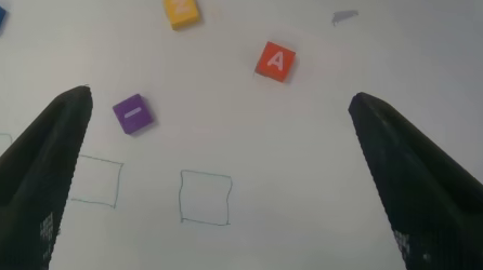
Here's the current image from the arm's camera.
<question>If you pull the purple block at (132, 112) toward the centre of the photo, on which side of it are you, right or left?
A) right
B) left</question>
<answer>A</answer>
<question>For a loop over y counting down from height-1 in top-left-origin pixel coordinates, which is reached first, the yellow block at (180, 3) or the purple block at (132, 112)?
A) the purple block
B) the yellow block</question>
<answer>A</answer>
